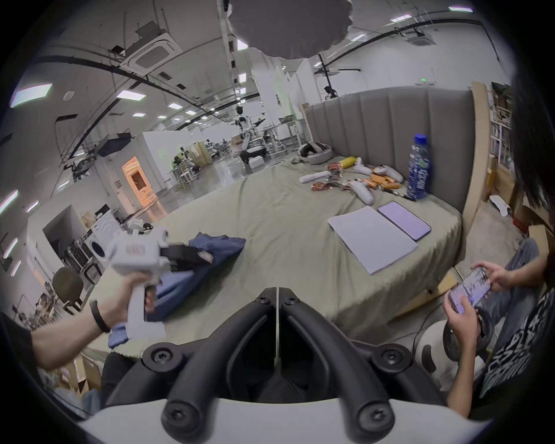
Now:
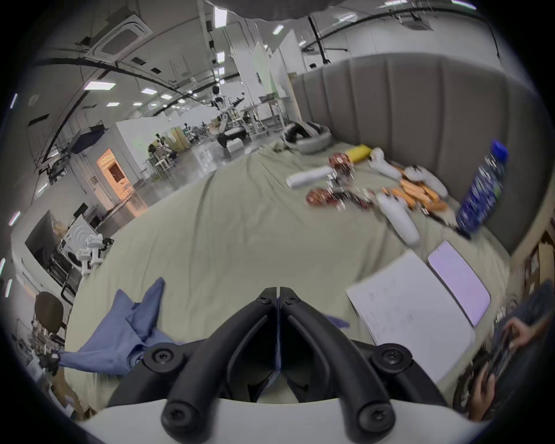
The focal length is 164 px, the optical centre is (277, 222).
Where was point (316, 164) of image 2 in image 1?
[320, 170]
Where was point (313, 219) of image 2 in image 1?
[314, 196]
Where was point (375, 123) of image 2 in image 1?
[357, 141]
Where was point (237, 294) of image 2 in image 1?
[269, 229]
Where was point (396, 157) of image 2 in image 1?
[371, 162]
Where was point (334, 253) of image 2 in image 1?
[324, 208]
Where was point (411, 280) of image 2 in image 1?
[366, 217]
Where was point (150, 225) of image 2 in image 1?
[193, 210]
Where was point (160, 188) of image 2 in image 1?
[182, 198]
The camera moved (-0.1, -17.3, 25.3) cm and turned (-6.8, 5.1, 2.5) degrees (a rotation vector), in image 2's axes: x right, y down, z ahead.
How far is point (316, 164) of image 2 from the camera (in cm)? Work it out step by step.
Same point in image 1: (320, 170)
Lens distortion: small
Corrected for the turn = (320, 170) rotated by (6.8, -5.1, -2.5) degrees = (304, 147)
Parallax in y = 147 − 164 = -17 px
Pixels from centre = 147 − 222 = -75 px
Depth = (focal length × move down − pixels from centre × move ahead) / parallax = (164 × (-17.3) − (-75) × 25.3) / (-17) = (-2837.2 − (-1897.5)) / (-17) = -939.7 / (-17) = 55.3 cm
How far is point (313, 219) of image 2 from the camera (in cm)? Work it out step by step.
Same point in image 1: (314, 196)
Lens distortion: small
Corrected for the turn = (314, 196) rotated by (6.8, -5.1, -2.5) degrees = (298, 175)
Parallax in y = 175 − 219 = -44 px
Pixels from centre = 175 − 222 = -47 px
Depth = (focal length × move down − pixels from centre × move ahead) / parallax = (164 × (-17.3) − (-47) × 25.3) / (-44) = (-2837.2 − (-1189.1)) / (-44) = -1648.1 / (-44) = 37.5 cm
